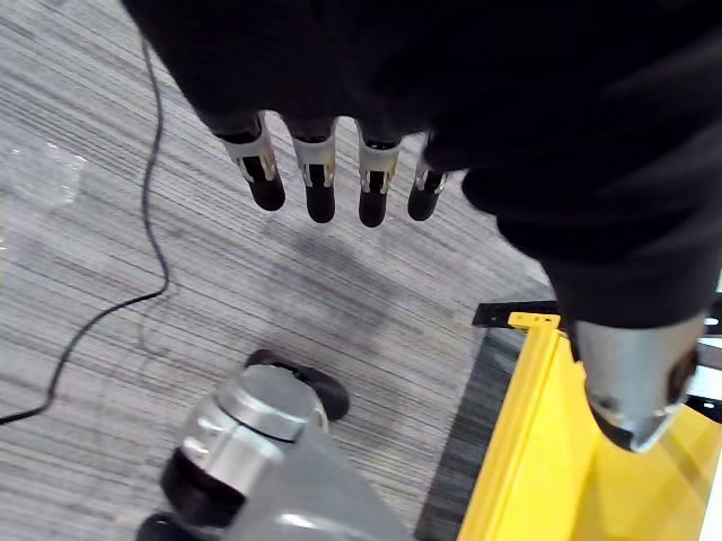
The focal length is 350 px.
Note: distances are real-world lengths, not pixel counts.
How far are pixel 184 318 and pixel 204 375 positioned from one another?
0.093m

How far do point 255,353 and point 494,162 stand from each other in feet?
1.758

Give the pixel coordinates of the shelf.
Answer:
[543, 450]

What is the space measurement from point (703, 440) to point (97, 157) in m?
0.931

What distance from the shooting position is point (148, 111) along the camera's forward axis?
52.2cm

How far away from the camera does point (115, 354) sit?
0.520 metres

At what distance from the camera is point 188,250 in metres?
0.540

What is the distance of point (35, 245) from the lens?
1.611 ft

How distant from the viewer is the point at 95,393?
51.5cm

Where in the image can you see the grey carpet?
[135, 271]

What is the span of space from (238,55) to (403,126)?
3.7 cm

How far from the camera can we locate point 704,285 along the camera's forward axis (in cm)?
9.2

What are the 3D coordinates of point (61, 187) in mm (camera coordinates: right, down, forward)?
(-428, -142, 496)

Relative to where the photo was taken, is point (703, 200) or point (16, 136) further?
point (16, 136)

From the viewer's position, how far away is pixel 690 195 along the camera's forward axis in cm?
6.9

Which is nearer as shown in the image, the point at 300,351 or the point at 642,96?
the point at 642,96

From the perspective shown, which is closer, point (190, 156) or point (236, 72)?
point (236, 72)

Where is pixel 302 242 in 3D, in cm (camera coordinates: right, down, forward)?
(-10.6, -7.6, 57.2)

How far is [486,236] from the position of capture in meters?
0.648
